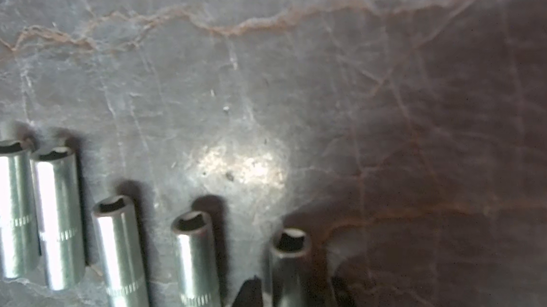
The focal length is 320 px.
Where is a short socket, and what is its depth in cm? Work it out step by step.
Position in the image: (7, 153)
Edge pixels: (6, 140), (21, 276)
Span in the image = √((21 - 6)² + (276 - 140)²) = 137 px
Real span ≈ 4.7 cm
Distance from the camera = focal length · real span / span in the image = 320 · 4.7 / 137 = 11.0 cm
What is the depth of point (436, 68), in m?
0.075
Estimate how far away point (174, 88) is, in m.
0.093
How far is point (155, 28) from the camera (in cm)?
9.0
